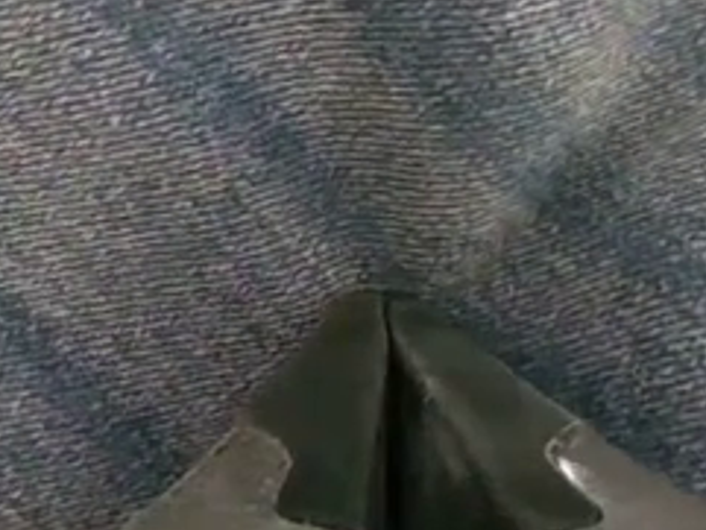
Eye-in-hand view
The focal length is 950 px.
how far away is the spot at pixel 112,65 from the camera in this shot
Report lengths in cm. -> Maybe 9.6 cm.
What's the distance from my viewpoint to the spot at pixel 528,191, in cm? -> The depth is 10.6 cm.
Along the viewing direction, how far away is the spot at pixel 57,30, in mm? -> Roughly 94 mm from the viewpoint.
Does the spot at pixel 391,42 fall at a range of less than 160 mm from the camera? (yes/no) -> yes
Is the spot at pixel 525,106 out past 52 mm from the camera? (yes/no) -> yes
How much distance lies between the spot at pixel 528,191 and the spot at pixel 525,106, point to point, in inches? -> approx 0.4 in
